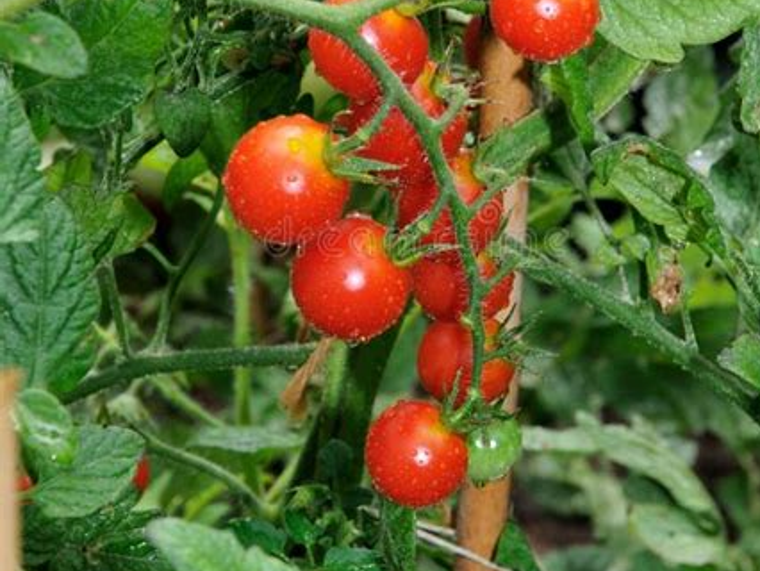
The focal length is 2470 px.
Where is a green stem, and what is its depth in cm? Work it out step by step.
Location: (191, 364)
Opposite edges: (65, 393), (313, 347)
Apparent size = √((313 - 65)² + (393 - 347)²) = 252 px
Actual size ≈ 7.4 cm
Depth = focal length · actual size / apparent size = 2470 · 7.4 / 252 = 72.5 cm
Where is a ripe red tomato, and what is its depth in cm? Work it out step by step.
Location: (284, 181)
Opposite edges: (282, 116), (286, 243)
Apparent size = √((286 - 282)² + (243 - 116)²) = 127 px
Actual size ≈ 3.1 cm
Depth = focal length · actual size / apparent size = 2470 · 3.1 / 127 = 60.3 cm
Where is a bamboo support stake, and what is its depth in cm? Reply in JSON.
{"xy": [498, 115], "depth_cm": 68.3}
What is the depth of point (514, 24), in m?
0.61
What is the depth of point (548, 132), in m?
0.68
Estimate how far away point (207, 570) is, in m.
0.50
